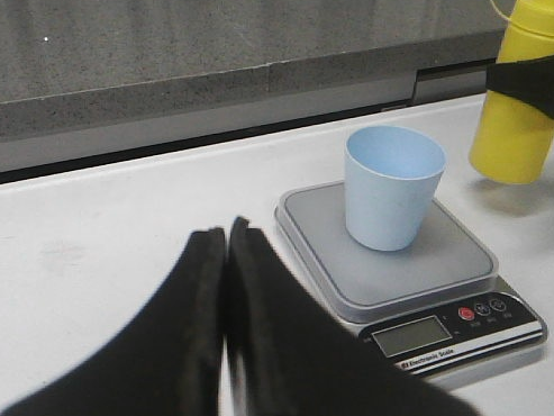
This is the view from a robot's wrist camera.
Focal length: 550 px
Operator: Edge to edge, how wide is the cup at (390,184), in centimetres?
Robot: 6.7 centimetres.
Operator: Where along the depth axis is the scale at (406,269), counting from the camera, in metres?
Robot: 0.437 metres.
